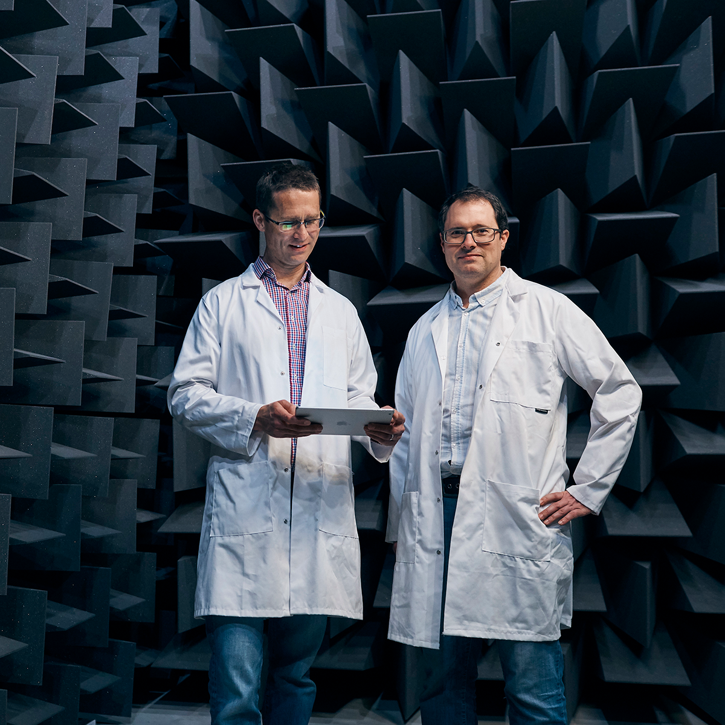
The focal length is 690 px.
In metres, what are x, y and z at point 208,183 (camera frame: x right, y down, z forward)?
(-0.60, -0.69, 2.66)

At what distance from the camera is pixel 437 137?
2.58m

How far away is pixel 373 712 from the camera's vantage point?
243 centimetres

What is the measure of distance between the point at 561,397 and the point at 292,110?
1.58 metres

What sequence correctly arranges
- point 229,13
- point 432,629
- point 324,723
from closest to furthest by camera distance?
1. point 432,629
2. point 324,723
3. point 229,13

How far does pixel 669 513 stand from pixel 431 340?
3.61ft

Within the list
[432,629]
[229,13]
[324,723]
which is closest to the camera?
[432,629]

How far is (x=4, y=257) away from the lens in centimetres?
202

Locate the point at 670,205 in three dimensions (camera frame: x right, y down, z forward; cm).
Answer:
(109, -55, 242)

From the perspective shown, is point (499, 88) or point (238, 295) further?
point (499, 88)

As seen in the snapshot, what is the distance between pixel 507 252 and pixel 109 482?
64.0 inches

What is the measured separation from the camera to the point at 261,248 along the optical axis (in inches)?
106

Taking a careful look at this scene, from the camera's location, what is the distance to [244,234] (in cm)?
266

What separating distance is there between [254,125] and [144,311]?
860 millimetres

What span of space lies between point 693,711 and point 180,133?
9.48 ft

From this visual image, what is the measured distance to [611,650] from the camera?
237 cm

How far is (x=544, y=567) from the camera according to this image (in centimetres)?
167

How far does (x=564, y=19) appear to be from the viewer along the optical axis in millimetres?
2457

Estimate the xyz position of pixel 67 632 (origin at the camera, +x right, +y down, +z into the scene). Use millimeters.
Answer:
(-986, 903, 2299)

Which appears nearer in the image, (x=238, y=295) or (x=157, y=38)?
(x=238, y=295)

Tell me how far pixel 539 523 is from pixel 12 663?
1.57m

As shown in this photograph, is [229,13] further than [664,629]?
Yes

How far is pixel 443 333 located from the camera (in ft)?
6.24
